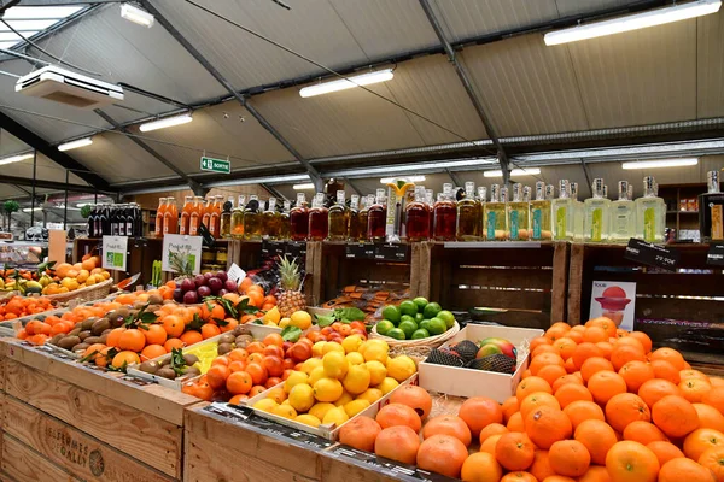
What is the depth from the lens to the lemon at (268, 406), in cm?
145.1
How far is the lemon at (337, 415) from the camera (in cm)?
134.0
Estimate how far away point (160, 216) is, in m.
3.752
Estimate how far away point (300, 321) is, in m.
2.164
